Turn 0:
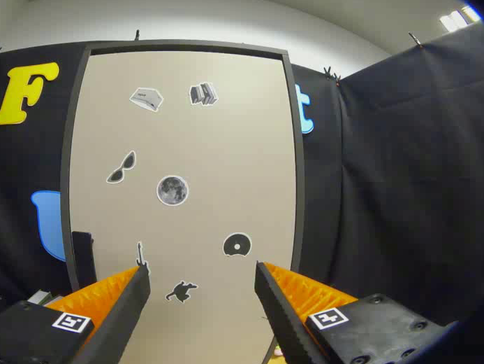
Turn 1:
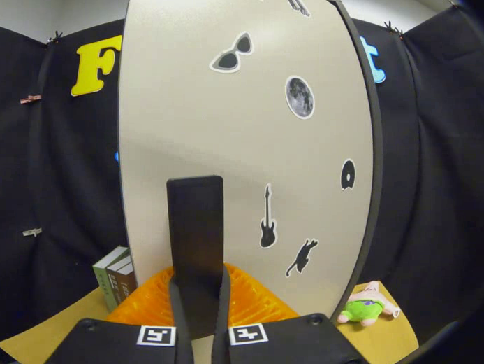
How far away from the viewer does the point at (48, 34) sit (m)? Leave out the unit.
0.543
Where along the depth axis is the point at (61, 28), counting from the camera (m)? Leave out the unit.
0.547
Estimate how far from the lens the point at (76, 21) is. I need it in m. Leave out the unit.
0.551
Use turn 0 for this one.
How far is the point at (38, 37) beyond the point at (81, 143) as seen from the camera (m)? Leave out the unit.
0.280
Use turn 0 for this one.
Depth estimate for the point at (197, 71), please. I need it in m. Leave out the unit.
0.257
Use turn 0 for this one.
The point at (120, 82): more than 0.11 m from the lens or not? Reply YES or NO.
YES
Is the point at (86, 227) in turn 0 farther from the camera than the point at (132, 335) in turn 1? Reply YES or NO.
YES
